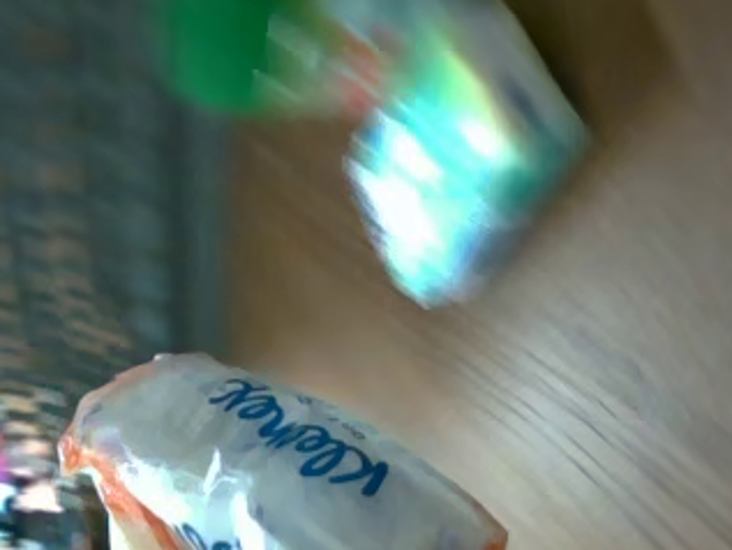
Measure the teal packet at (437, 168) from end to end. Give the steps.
True size ≈ 7.6 cm
Edge pixels: (377, 249), (530, 46)
Size in the image = √((530 - 377)² + (249 - 46)²) = 254 px
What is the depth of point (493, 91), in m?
0.191
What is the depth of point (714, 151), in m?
0.163
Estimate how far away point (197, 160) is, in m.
0.482
